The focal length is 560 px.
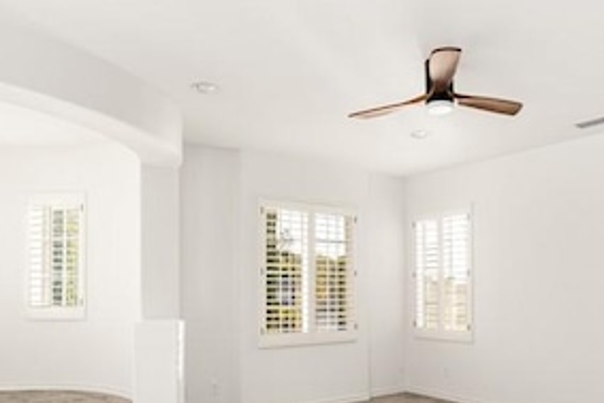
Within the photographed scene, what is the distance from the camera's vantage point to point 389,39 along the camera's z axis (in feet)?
11.0

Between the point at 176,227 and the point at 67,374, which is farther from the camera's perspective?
the point at 67,374

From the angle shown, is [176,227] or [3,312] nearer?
[176,227]

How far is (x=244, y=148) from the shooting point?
6.01m

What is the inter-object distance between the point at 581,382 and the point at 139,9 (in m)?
4.72

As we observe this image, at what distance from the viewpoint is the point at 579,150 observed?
17.2 ft

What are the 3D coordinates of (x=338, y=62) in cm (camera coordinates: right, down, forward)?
(26, -85, 370)

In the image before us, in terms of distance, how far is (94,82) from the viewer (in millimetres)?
3848

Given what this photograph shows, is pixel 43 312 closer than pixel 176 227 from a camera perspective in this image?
No

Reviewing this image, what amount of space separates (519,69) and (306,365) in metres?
3.87

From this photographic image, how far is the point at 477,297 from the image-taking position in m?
6.09

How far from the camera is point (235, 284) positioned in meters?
5.90

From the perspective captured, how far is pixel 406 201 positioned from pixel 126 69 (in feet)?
13.6

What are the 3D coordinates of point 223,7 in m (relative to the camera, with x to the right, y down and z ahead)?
(-0.37, -0.97, 3.11)

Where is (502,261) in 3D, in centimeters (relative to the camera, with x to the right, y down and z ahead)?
(220, 66, 584)

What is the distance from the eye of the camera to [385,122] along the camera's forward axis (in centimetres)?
490

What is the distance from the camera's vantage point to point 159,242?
499cm

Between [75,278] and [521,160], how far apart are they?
190 inches

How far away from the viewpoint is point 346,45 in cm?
346

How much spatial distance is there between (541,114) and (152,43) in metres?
3.02

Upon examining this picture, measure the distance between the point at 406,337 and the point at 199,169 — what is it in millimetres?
3278
